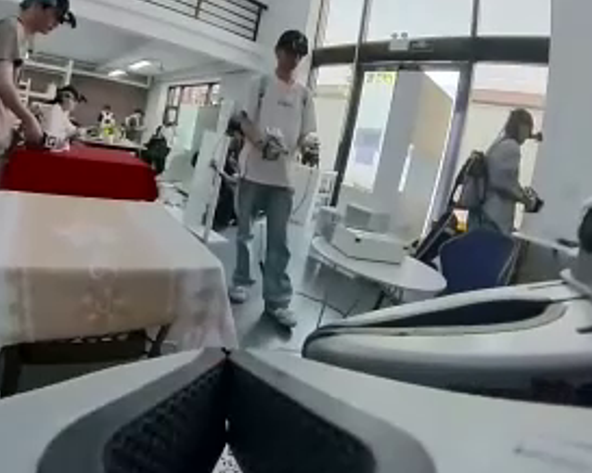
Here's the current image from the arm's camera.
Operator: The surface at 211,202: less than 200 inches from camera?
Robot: Yes.
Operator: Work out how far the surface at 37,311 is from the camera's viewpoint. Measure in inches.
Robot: 21.6 inches or so.
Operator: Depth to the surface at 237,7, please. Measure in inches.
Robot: About 191.7 inches from the camera.
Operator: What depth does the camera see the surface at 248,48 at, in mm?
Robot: 5020 millimetres or so.
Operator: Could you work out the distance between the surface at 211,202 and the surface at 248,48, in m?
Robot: approx 3.551 metres
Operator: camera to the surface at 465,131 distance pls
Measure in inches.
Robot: About 144.6 inches.
